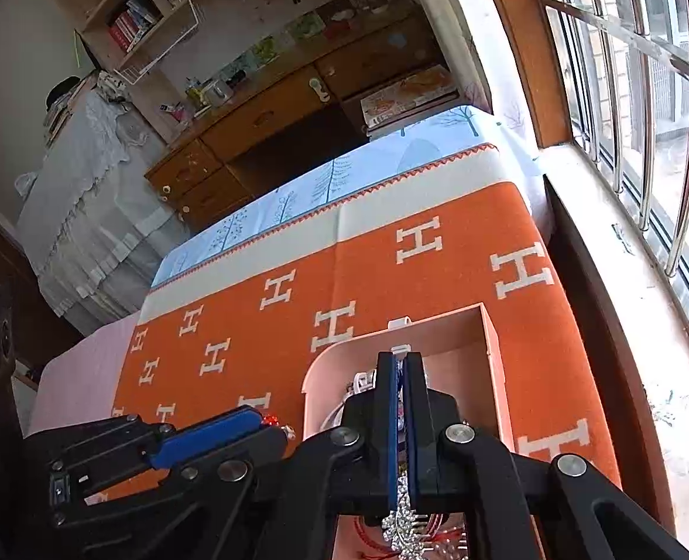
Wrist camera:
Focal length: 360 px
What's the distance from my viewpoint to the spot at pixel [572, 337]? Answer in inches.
It's roughly 8.1 in from the lens.
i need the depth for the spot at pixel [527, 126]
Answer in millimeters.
Estimated at 621 mm.
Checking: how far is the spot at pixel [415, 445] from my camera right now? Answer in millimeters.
Close to 77 mm.
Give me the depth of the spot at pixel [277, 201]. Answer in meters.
Roughly 0.559 m.
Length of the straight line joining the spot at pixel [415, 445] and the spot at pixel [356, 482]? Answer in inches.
About 0.7 in, straight-line.
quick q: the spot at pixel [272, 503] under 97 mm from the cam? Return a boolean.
true
